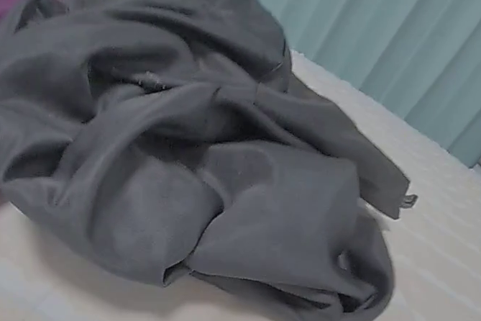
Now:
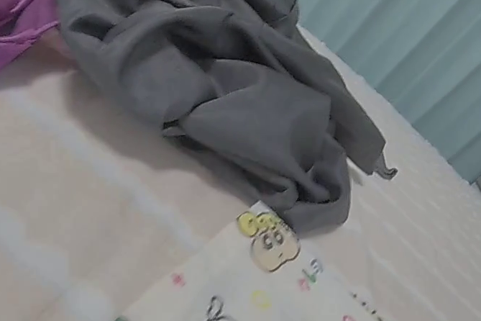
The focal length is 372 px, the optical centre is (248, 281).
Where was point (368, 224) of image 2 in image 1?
[407, 284]
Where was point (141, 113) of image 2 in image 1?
[131, 270]
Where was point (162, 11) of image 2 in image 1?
[130, 113]
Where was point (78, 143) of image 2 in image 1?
[59, 313]
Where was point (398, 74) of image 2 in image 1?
[381, 68]
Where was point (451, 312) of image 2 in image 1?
out of view
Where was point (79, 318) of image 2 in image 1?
out of view
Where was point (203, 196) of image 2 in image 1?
out of view
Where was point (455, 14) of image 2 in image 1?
out of view
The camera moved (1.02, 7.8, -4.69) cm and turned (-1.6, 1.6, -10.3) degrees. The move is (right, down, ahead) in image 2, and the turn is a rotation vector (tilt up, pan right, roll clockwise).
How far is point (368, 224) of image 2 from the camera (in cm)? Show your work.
Same point in image 1: (407, 284)
Lens distortion: too large to triangulate
Depth ≈ 37.5 cm
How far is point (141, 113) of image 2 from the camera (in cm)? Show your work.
Same point in image 1: (131, 270)
Lens distortion: too large to triangulate
Depth ≈ 19.3 cm
